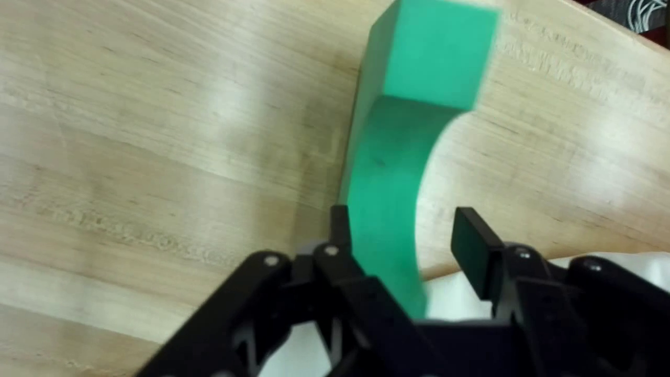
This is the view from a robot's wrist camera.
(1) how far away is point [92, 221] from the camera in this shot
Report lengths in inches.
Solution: 8.4 inches.
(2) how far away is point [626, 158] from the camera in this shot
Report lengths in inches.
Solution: 10.5 inches.
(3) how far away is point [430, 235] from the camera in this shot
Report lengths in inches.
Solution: 9.8 inches.
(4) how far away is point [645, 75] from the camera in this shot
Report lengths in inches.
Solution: 10.3 inches.
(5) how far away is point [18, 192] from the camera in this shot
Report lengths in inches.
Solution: 8.2 inches.
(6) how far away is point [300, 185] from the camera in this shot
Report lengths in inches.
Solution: 9.1 inches.
